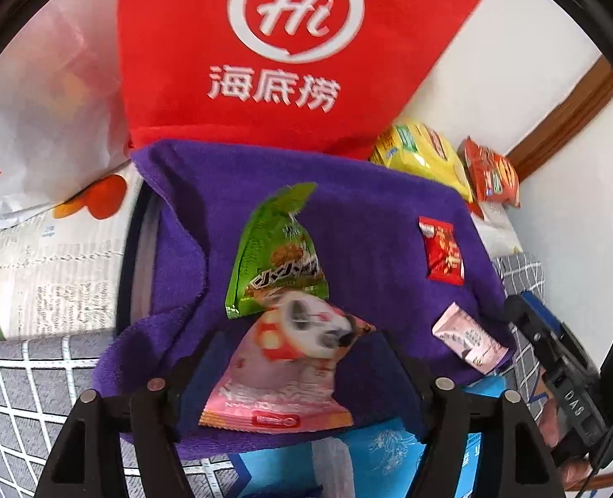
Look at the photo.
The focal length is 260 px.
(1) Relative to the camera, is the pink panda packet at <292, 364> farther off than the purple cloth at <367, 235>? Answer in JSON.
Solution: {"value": false}
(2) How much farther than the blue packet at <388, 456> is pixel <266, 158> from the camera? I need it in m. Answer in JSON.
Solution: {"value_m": 0.106}
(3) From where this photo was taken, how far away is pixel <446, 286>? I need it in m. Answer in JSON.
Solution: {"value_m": 0.232}
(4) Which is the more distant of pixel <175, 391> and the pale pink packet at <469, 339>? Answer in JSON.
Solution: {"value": "pale pink packet at <469, 339>"}
